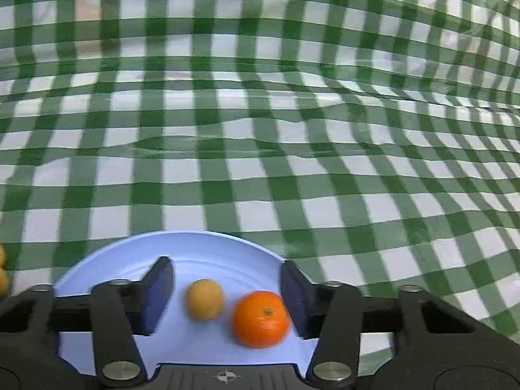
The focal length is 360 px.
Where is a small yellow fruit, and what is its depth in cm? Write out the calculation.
Location: (204, 300)
Endpoints: (184, 300), (225, 300)
Apparent span = 225 − 184 = 41 px
Physical span ≈ 2.5 cm
Distance from the camera = focal length × physical span ÷ apparent span = 360 × 2.5 ÷ 41 = 22.0 cm
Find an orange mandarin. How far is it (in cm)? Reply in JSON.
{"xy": [260, 318], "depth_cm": 20.1}
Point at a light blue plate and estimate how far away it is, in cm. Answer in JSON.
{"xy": [211, 244], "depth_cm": 24.7}
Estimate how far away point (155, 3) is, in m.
0.403
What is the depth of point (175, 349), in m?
0.205
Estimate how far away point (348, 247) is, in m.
0.283
